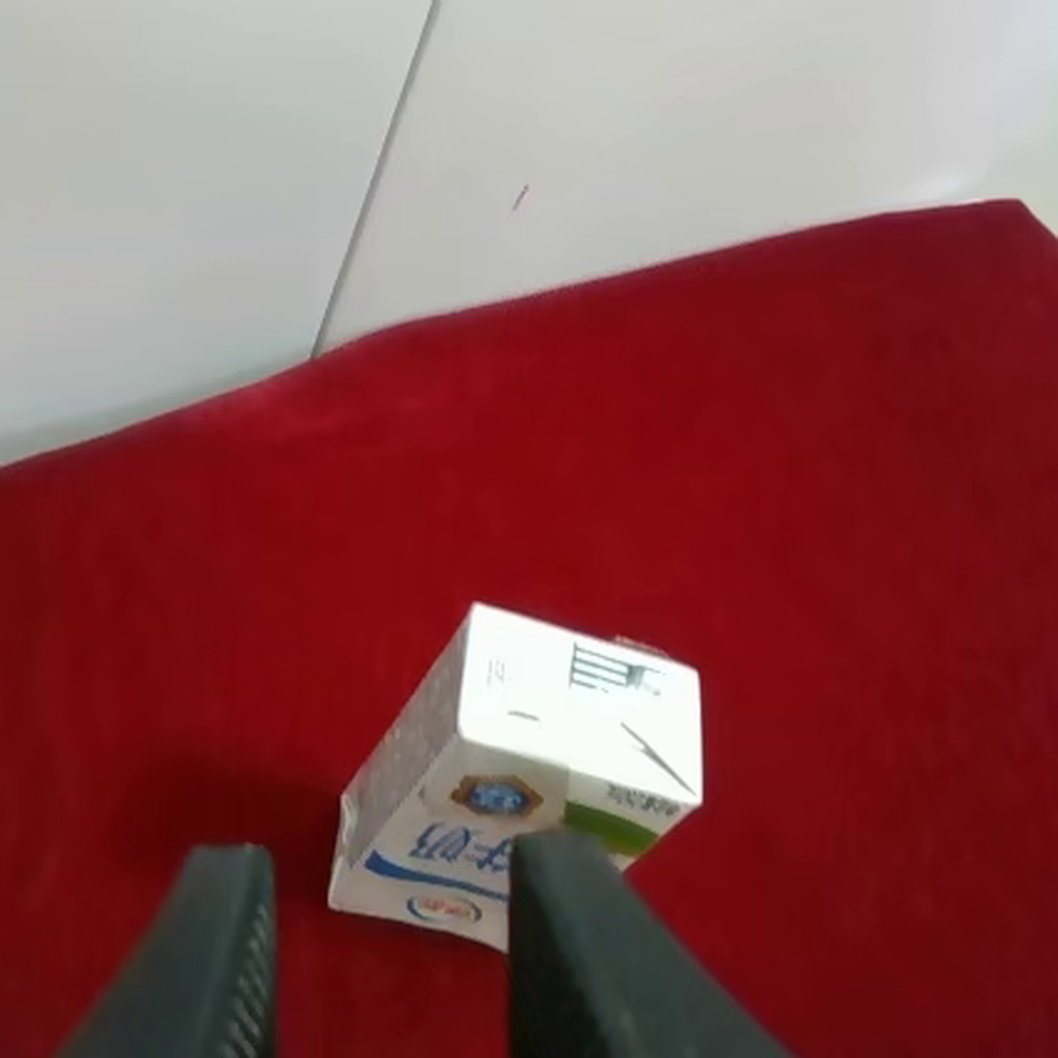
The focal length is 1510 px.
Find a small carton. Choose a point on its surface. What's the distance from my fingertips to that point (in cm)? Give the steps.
Where the fingertips would meet: pixel (397, 950), depth ≈ 12.0 cm
Small carton: pixel (537, 726), depth ≈ 36.6 cm
Forward = object depth - fingertip depth = 36.6 - 12.0 = 24.6 cm
Right of the fingertips ≈ 4.1 cm
Down from the fingertips ≈ 0.3 cm
Distance = sqrt(forward^2 + right^2 + down^2) = sqrt(24.6^2 + 4.1^2 + 0.3^2) = 24.9 cm
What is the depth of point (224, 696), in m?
0.470
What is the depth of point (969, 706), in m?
0.559
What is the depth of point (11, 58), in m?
0.406
